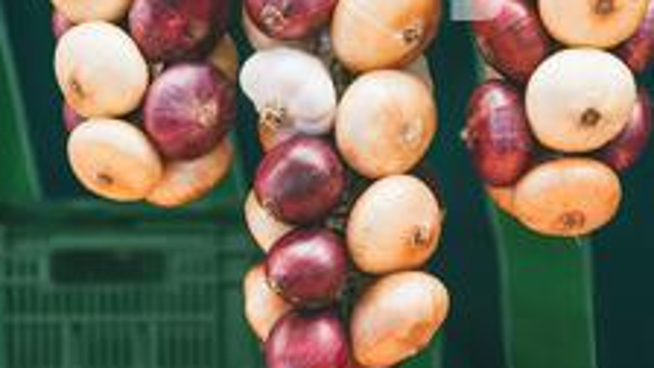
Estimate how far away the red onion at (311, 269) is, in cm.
299.6
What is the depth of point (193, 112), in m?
3.076
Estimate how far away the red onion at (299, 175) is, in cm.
300.2
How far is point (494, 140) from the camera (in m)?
3.006
